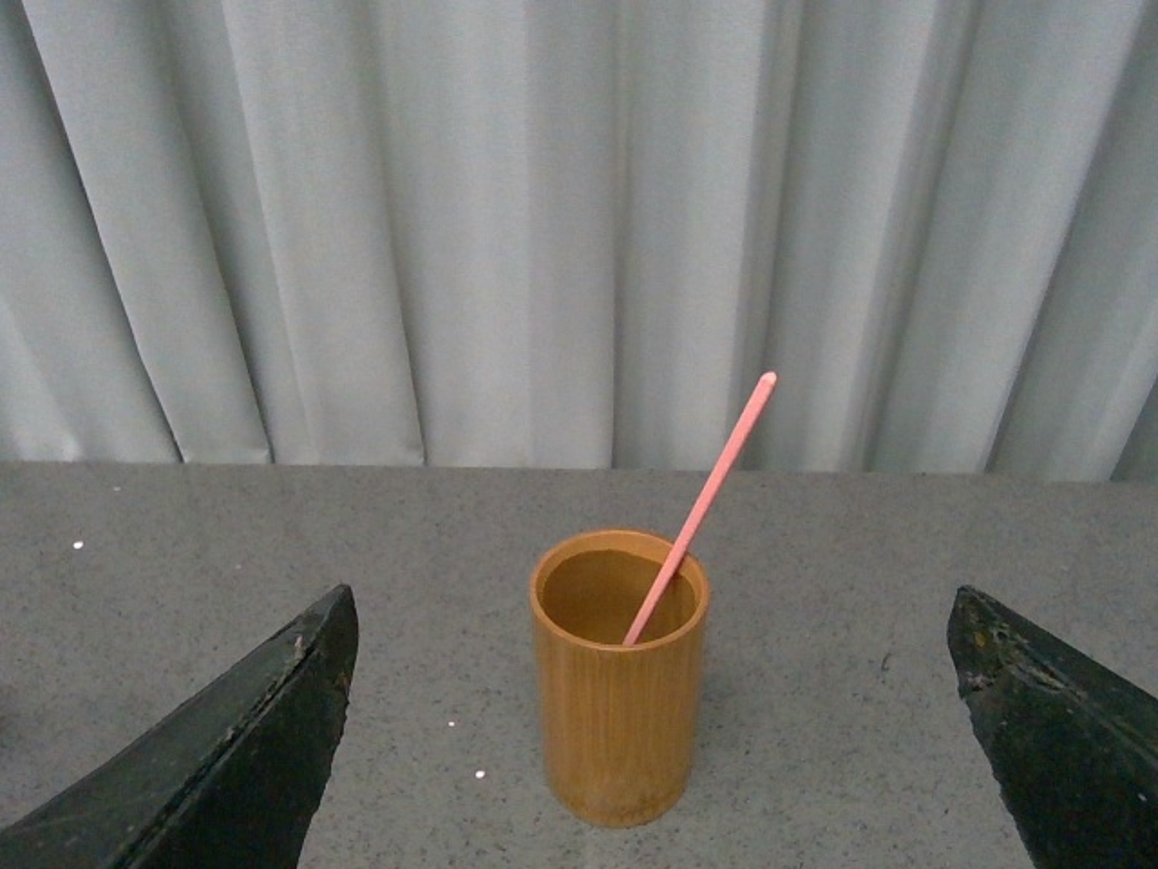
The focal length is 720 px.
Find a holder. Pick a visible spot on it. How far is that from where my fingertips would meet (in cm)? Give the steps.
Where the fingertips would meet: pixel (636, 605), depth ≈ 10.0 cm
Holder: pixel (619, 696), depth ≈ 31.3 cm
Ahead = object depth − fingertip depth = 31.3 − 10.0 = 21.3 cm
Right of the fingertips ≈ 0.9 cm
Down from the fingertips ≈ 8.7 cm
Distance = √(ahead² + right² + down²) = √(21.3² + 0.9² + 8.7²) = 23.0 cm
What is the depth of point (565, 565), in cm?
35.1
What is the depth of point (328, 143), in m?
0.502
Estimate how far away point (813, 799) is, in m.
0.376
